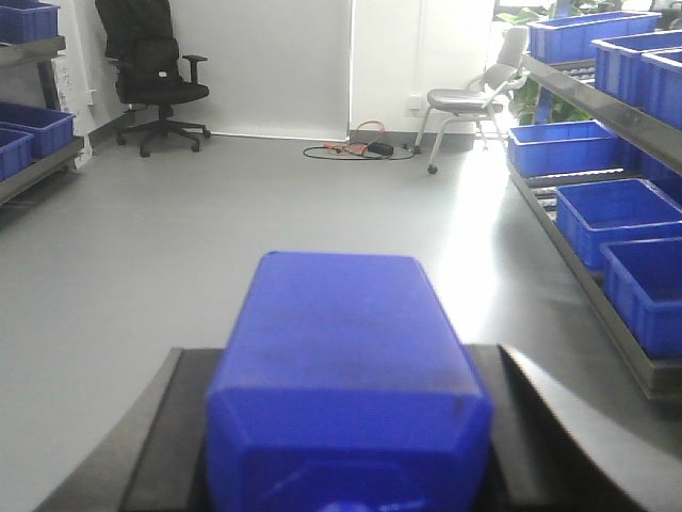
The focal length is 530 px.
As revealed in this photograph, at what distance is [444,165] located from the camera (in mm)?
3316

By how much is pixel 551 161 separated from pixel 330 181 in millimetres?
1190

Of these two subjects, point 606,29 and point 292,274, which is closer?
point 292,274

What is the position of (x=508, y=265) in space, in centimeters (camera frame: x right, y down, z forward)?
(70.7, 11.6, 220.1)

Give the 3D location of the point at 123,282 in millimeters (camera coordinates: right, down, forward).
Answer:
(-832, 172, 2031)

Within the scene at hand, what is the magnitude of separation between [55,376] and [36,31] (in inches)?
73.75

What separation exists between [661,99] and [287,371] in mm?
1528

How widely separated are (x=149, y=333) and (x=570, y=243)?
4.858 feet

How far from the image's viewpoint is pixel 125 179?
3.027 metres

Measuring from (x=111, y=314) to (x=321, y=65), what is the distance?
2.342 metres

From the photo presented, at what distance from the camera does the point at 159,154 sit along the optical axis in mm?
3453

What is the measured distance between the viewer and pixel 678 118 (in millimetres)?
1258

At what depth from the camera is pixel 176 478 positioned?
0.073m

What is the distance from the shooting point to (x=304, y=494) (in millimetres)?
68

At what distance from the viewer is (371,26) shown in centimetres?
341.3

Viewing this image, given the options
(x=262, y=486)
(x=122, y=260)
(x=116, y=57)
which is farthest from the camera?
(x=116, y=57)

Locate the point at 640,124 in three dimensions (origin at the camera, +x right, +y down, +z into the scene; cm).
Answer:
(80.1, -30.1, 140.8)

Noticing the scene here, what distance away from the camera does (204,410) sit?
85 mm

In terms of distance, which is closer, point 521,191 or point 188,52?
point 521,191

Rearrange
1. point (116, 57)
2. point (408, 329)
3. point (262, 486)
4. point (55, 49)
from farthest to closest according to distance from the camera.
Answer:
point (116, 57) → point (55, 49) → point (408, 329) → point (262, 486)

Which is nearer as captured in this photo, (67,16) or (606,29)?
(606,29)

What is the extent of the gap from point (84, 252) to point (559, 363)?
74.62 inches

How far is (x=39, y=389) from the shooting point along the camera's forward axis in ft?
4.923
